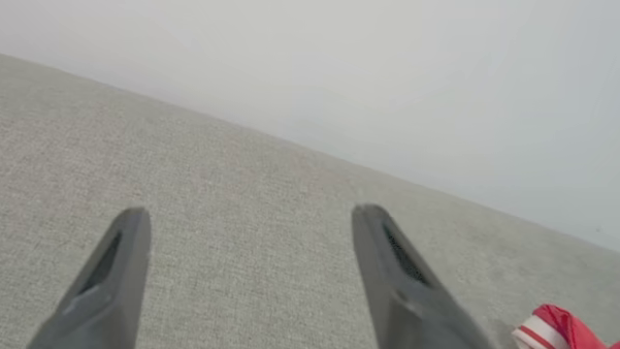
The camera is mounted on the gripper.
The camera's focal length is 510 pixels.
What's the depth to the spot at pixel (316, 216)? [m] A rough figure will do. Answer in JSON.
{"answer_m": 0.38}

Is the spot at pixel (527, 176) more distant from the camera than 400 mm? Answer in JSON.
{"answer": true}

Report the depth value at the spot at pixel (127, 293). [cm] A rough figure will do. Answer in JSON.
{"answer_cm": 8}

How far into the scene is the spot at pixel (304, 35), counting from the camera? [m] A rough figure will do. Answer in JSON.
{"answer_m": 0.61}

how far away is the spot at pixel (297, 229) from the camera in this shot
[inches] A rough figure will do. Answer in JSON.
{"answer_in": 14}

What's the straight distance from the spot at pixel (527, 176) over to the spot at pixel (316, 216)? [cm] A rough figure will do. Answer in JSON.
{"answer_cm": 48}

